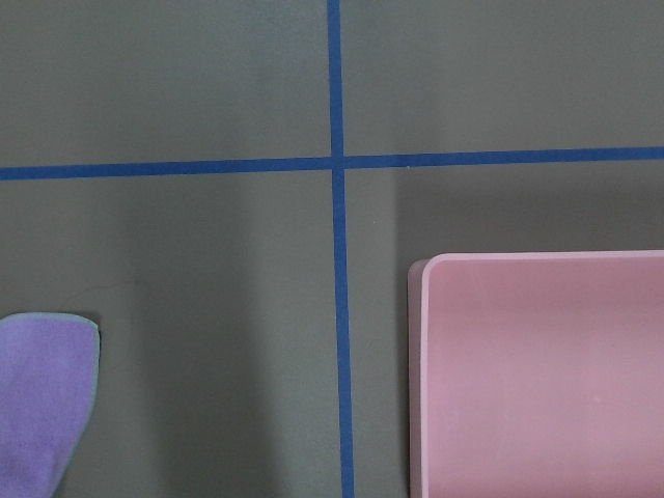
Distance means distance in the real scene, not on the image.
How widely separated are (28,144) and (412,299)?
0.32 meters

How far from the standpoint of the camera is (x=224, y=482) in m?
0.39

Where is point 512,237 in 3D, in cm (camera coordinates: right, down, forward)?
(14.5, -0.8, 39.0)

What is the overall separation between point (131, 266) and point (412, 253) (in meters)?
0.23

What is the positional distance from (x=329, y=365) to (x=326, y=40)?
0.26 meters

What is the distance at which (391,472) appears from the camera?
15.42 inches

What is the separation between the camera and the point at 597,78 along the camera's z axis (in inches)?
15.28

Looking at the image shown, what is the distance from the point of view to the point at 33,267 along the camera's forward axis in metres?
0.38

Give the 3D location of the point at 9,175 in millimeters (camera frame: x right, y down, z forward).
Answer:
(-258, -57, 381)

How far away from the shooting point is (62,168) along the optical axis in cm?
38.2

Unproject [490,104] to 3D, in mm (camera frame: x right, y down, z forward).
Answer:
(127, -116, 387)

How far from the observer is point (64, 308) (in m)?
0.39

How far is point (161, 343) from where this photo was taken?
38.7 cm

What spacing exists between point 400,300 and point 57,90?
0.32 m

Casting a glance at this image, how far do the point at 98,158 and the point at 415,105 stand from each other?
0.844 ft

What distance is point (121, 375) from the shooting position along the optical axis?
0.39 meters

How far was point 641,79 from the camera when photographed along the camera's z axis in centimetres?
38.9

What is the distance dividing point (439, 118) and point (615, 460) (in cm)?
31.5
